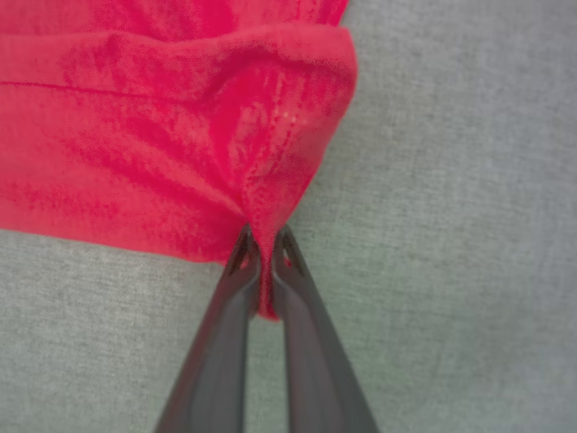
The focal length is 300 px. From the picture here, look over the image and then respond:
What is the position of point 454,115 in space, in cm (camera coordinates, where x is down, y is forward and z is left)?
(-3.5, 10.7, -5.8)

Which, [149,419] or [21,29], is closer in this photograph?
[21,29]

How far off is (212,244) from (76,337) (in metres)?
0.07

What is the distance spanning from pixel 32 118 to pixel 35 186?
0.89 inches

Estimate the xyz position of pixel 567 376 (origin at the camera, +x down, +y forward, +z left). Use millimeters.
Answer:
(68, 129, -119)

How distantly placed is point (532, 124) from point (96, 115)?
6.03 inches

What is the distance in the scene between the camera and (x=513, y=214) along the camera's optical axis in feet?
0.37

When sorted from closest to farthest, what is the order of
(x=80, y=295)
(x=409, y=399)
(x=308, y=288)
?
(x=308, y=288) < (x=80, y=295) < (x=409, y=399)

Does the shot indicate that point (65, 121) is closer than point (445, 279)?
Yes

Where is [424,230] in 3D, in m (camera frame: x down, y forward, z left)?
(0.005, 0.111, -0.049)

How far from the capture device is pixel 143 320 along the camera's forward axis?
10.4 cm

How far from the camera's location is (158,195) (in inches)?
3.80

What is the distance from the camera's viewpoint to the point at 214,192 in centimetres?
9.6

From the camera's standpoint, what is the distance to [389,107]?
104mm

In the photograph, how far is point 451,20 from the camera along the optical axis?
104 millimetres

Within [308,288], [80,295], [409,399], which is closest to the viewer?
[308,288]

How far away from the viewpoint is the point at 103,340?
0.342ft

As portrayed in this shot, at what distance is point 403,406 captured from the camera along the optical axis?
12.3 centimetres

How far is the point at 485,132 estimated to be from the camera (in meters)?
0.11

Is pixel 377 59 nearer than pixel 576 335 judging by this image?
Yes

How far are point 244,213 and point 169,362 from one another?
0.216 ft

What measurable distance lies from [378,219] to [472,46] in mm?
69

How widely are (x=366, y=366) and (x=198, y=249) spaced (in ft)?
0.26
